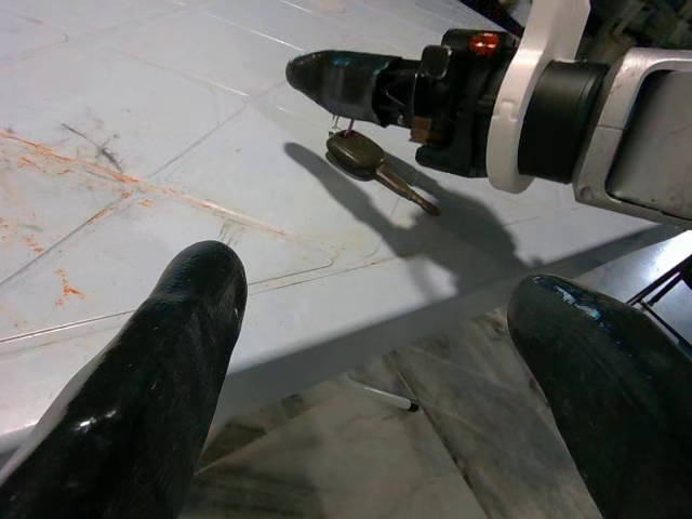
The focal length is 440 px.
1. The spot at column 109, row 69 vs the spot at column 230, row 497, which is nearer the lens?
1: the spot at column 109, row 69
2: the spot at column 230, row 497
1
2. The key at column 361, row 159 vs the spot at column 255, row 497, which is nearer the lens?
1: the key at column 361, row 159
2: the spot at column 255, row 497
1
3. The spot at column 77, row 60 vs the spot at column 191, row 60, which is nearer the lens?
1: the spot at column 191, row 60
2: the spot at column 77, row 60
2
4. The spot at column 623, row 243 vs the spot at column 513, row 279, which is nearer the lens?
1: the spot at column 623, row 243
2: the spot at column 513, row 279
2
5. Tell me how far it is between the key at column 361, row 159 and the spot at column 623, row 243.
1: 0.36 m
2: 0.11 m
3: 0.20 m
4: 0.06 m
3
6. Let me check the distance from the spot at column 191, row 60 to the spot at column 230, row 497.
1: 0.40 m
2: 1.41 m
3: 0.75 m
3
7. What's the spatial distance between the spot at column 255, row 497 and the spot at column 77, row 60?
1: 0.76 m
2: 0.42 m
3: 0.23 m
1
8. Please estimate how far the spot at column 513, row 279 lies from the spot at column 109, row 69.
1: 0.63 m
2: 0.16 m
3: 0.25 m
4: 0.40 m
3
